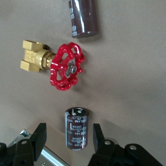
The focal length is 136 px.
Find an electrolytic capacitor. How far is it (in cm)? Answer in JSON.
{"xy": [76, 128], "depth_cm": 15.9}
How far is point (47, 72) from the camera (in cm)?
18.2
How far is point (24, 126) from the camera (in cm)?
21.3
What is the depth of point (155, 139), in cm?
17.2
